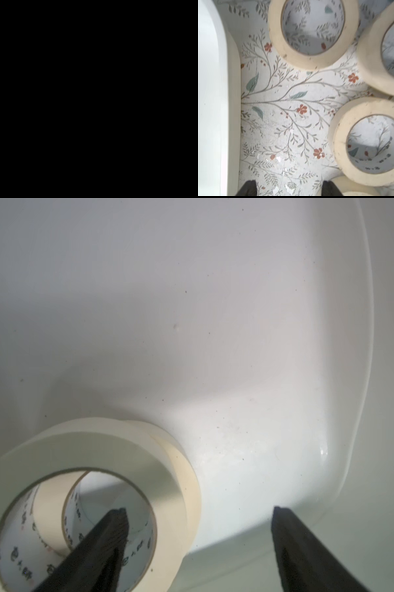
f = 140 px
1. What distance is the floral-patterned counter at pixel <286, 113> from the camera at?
~0.241 metres.
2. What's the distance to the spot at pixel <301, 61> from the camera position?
~0.198 metres.
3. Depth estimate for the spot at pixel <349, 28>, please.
~0.192 metres.
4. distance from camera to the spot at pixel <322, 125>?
~0.240 metres.
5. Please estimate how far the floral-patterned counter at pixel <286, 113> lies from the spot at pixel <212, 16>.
~0.153 metres.
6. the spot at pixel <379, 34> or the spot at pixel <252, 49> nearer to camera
The spot at pixel <379, 34>.
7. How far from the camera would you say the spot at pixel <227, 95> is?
~0.148 metres.
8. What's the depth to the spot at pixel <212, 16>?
~0.144 metres.
